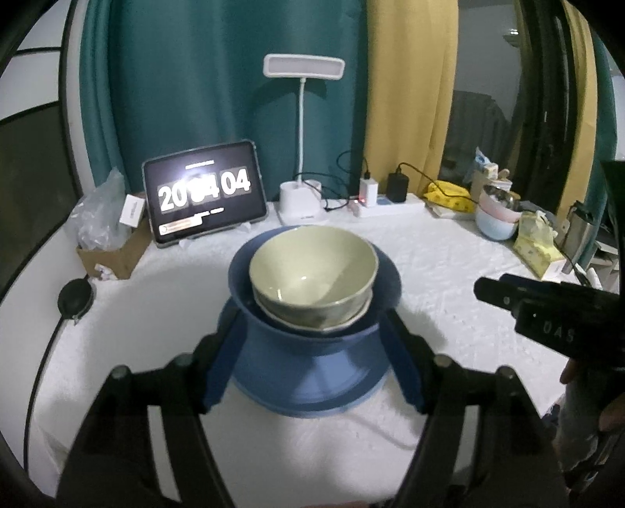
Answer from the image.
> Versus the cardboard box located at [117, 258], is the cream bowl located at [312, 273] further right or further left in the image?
Right.
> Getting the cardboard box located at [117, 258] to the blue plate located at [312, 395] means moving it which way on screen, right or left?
Right.
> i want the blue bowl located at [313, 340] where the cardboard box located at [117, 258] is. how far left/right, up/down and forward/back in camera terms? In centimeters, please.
33.4 cm left / 5.3 cm up / 15.0 cm forward.
